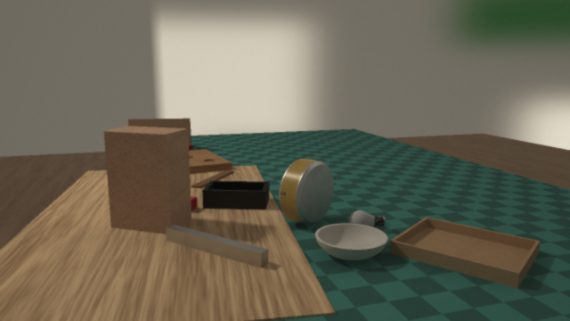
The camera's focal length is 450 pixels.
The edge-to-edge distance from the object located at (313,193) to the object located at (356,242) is 44 mm.
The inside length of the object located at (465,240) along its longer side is 126 mm.
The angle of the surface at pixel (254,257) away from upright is 1 deg.
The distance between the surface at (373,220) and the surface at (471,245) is 117 mm.
